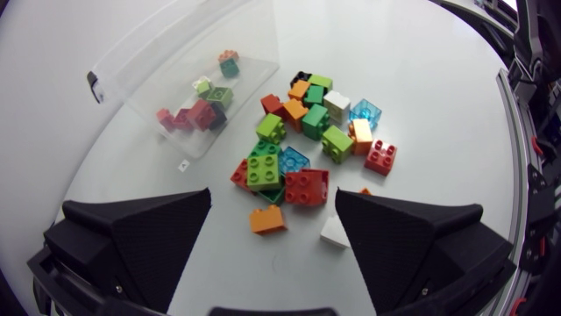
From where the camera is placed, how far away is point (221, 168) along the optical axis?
25.9 cm

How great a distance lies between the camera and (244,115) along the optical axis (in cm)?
30.2

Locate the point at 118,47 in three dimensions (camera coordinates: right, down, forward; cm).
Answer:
(-24.5, -15.2, 21.9)

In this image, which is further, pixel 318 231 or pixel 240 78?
pixel 240 78

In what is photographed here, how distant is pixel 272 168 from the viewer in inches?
7.73

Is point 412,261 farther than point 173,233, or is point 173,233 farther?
point 173,233

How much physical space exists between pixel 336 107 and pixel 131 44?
13.05 inches

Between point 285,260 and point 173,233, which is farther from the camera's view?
point 285,260

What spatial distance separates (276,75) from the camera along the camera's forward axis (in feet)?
1.104

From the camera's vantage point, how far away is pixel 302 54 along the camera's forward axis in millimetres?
356

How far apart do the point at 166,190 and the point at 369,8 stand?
2.233 feet

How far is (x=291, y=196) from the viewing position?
0.188 m

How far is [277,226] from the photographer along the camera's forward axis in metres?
0.176

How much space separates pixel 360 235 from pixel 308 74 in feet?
0.853

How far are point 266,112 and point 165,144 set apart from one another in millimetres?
187

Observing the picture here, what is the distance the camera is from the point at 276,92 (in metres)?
0.313

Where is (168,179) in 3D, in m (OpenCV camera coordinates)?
(-0.157, 0.055, 0.270)

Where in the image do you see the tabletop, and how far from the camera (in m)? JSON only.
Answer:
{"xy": [421, 79], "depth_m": 0.265}
